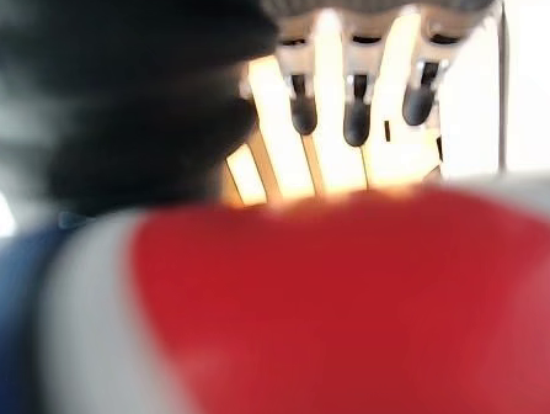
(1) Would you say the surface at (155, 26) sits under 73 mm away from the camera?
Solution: Yes
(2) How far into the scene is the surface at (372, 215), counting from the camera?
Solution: Estimated at 64 mm.
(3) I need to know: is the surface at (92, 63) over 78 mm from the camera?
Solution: No
